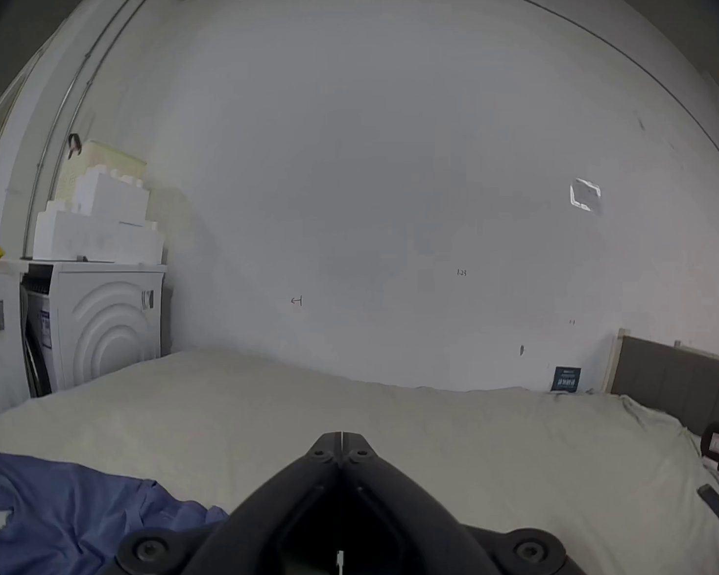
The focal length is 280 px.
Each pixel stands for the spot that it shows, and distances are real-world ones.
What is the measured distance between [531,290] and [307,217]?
993 millimetres

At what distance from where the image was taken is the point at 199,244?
111.0 centimetres

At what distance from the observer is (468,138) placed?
3.519 feet

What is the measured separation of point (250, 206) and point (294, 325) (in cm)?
54.2

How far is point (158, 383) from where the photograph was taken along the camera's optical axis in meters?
0.611

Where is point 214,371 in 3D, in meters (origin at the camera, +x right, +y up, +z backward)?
(-0.477, -0.270, -0.805)

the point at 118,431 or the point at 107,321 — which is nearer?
the point at 118,431

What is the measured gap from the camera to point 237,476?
0.357 meters

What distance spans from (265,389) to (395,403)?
0.401 meters

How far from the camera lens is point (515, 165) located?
106.8 centimetres

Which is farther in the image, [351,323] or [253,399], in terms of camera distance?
[351,323]

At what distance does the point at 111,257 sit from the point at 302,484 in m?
1.106

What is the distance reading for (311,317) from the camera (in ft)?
3.574

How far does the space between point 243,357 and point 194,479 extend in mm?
732

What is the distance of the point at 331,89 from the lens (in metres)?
1.087

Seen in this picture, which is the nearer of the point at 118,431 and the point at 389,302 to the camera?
the point at 118,431

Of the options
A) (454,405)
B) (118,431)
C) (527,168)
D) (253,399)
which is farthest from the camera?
(527,168)

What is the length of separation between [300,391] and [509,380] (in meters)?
0.886

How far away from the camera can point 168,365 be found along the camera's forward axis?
0.751 metres

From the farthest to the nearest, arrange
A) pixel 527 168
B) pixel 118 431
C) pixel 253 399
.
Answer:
pixel 527 168, pixel 253 399, pixel 118 431

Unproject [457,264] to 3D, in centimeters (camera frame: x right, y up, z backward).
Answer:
(39.3, 9.5, -107.4)

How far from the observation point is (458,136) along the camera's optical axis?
42.26 inches

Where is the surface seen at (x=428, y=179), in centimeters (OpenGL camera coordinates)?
(28.4, 44.8, -107.6)
